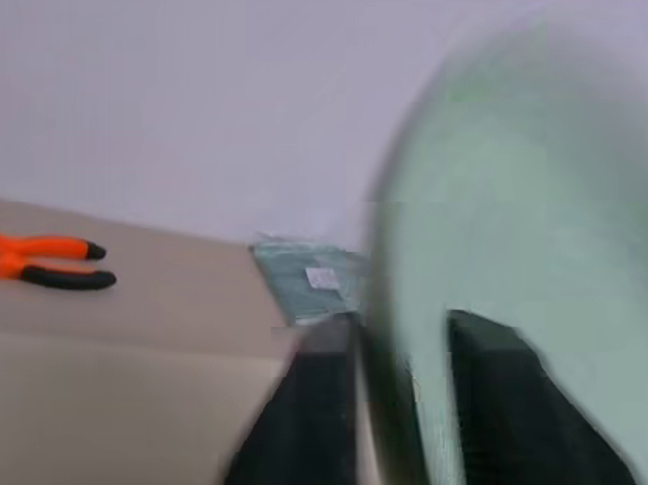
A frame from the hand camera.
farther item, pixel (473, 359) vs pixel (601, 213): Pixel (601, 213).
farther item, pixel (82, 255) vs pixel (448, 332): Pixel (82, 255).
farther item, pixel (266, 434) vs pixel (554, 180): Pixel (554, 180).
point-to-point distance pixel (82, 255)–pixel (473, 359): 0.487m.
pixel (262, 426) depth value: 0.069m.
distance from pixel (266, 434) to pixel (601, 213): 0.147m.
